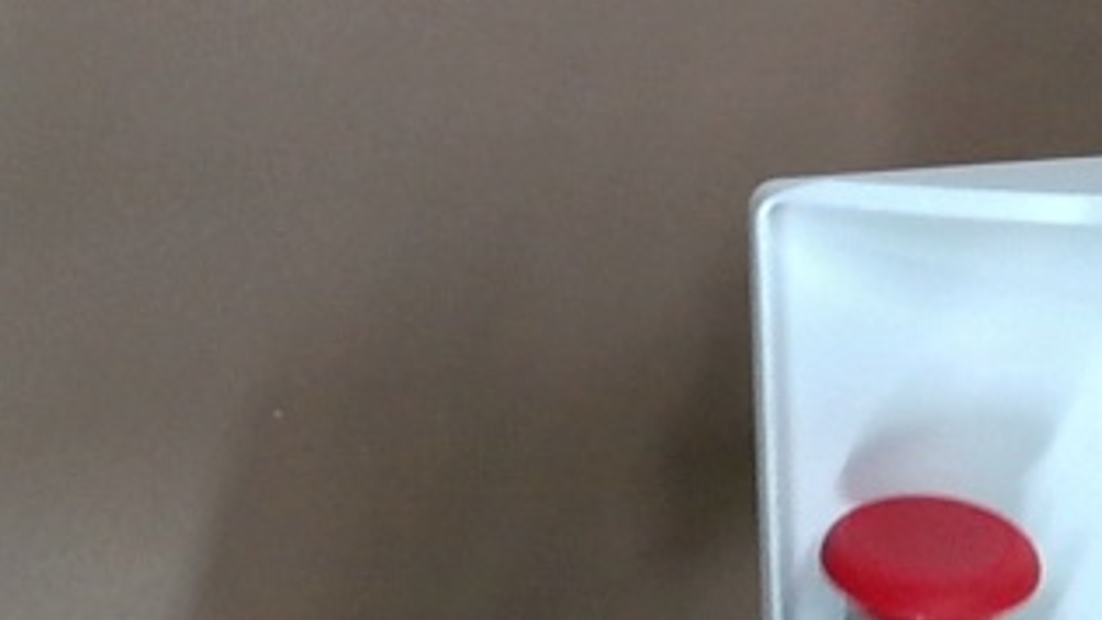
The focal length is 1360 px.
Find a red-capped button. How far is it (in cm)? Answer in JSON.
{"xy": [939, 565], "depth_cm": 22.7}
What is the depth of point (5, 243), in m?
0.388
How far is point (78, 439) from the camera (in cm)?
40.8
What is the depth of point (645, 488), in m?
0.431
